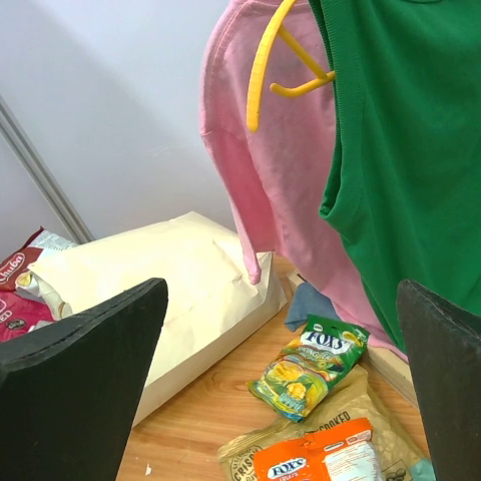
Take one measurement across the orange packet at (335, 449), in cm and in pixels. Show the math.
Physical size ≈ 12.1 cm
Edges: (266, 449), (374, 449)
Apparent size = 374 - 266 = 108 px
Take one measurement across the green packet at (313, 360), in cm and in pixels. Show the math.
Physical size ≈ 15.0 cm
Edges: (272, 406), (347, 324)
Apparent size = √((347 - 272)² + (406 - 324)²) = 111 px
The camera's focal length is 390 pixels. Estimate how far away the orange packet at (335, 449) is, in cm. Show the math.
Distance from the camera = focal length × physical size / apparent size = 390 × 12.1 / 108 = 43.7 cm
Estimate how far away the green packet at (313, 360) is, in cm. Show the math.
Distance from the camera = focal length × physical size / apparent size = 390 × 15.0 / 111 = 52.7 cm
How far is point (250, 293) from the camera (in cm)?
60.8
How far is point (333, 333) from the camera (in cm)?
56.1
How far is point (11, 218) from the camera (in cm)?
86.9
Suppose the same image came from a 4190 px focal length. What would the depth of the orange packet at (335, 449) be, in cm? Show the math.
Distance from the camera = focal length × physical size / apparent size = 4190 × 12.1 / 108 = 469.4 cm
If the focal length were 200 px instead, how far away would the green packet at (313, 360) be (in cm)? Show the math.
Distance from the camera = focal length × physical size / apparent size = 200 × 15.0 / 111 = 27.0 cm
